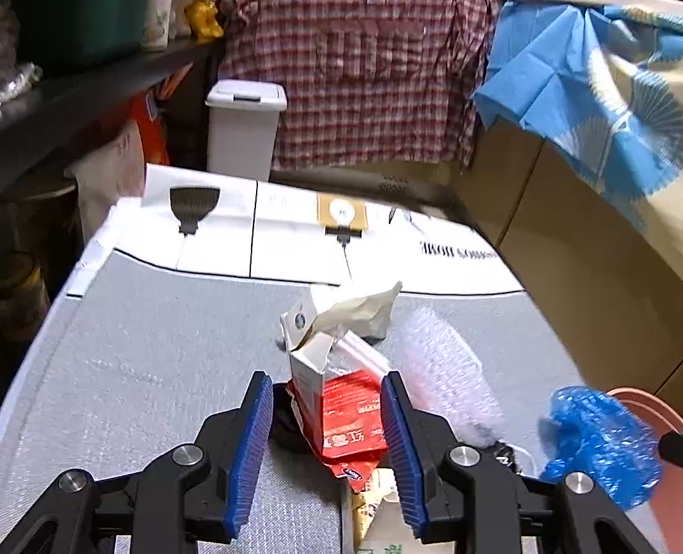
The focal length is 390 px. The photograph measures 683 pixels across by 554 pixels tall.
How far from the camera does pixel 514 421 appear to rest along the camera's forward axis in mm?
268

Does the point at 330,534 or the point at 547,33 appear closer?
the point at 330,534

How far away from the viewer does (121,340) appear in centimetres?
24.1

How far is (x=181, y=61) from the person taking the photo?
589 mm

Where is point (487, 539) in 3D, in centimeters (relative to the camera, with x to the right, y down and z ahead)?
(2.5, 4.4, 5.2)

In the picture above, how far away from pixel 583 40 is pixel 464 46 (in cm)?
40.7

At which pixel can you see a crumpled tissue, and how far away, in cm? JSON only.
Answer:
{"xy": [360, 309], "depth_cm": 29.1}

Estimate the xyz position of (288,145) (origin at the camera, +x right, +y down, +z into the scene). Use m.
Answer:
(-0.157, -0.395, 1.117)

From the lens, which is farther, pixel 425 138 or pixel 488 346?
pixel 425 138

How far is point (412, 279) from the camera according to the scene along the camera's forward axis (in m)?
0.395

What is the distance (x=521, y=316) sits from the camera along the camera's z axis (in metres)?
0.374

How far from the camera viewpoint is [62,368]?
202 millimetres

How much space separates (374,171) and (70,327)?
3.746ft

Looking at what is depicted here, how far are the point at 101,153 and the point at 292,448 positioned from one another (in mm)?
459

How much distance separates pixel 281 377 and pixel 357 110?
1.004m

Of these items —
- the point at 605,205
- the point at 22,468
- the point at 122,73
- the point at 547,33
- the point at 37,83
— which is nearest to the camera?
the point at 22,468

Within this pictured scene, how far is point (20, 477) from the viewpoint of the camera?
0.137 metres

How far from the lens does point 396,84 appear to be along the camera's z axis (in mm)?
1053

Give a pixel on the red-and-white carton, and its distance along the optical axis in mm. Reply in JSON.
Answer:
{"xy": [335, 409], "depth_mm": 213}
